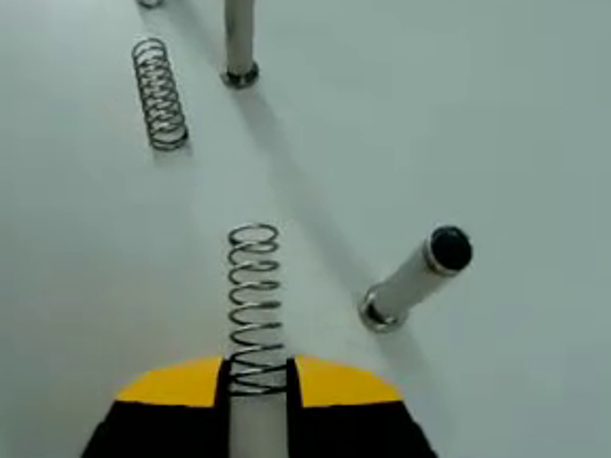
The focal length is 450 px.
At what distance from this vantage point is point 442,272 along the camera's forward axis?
3.84 inches

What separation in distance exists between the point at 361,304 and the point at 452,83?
11.5 centimetres

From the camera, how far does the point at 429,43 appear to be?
20.6cm

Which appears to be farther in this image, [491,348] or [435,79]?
[435,79]

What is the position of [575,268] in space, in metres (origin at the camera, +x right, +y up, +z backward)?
(0.113, -0.021, -0.163)

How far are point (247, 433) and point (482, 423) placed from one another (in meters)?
0.078

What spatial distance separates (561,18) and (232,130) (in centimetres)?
23.0

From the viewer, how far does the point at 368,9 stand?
0.694ft

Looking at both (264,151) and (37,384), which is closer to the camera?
(37,384)

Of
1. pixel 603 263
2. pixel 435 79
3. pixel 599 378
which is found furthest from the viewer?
pixel 435 79

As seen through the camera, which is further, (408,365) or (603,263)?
(603,263)

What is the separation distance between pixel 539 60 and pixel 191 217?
7.94 inches

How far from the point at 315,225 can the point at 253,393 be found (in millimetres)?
62

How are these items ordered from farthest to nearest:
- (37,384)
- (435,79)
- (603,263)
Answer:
(435,79) → (603,263) → (37,384)

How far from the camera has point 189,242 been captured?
150 millimetres

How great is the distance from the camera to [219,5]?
0.660 ft

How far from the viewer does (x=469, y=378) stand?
0.142 m

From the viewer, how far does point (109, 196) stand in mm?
153

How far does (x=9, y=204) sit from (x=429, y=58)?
0.199m

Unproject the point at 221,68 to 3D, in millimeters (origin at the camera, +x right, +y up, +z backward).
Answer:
(-36, 69, -183)

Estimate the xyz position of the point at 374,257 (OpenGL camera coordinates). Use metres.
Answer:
(0.024, -0.010, -0.156)

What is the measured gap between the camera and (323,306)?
5.81 inches

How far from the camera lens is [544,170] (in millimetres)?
182
